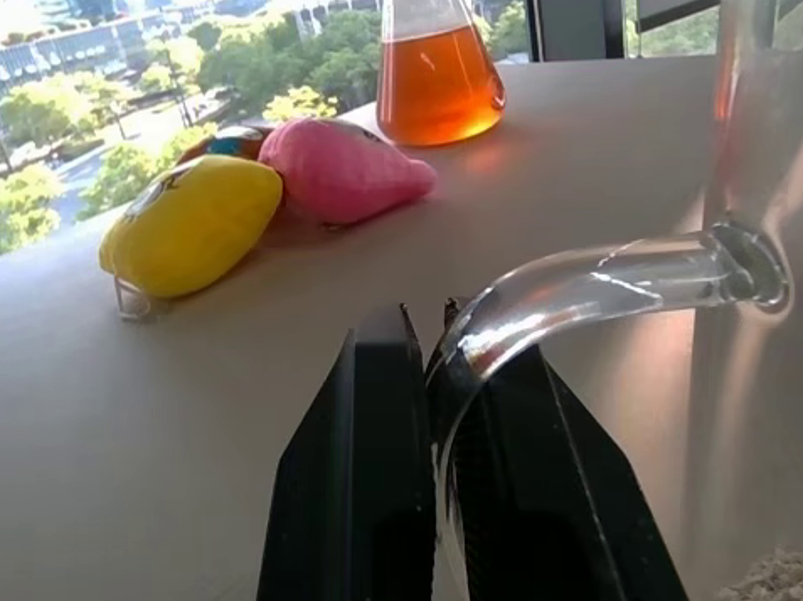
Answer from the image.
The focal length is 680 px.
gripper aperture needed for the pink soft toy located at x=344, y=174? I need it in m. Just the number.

0.052

